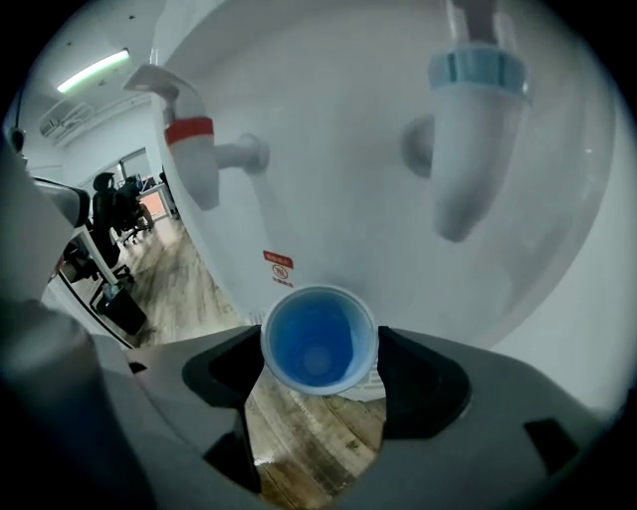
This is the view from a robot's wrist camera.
Out of point <309, 315> and point <190, 266>, which one is the farther away?
point <190, 266>

Compute the depth of point <364, 318> in camera coordinates. Answer in centimeters. Roughly is fine.
9

Give the depth of the cup at <318, 338> relative to the camera. Answer in centimeters. Roughly is fine.
10

Camera distance of point <327, 311> (centimeters)? Roughly is fine.
10

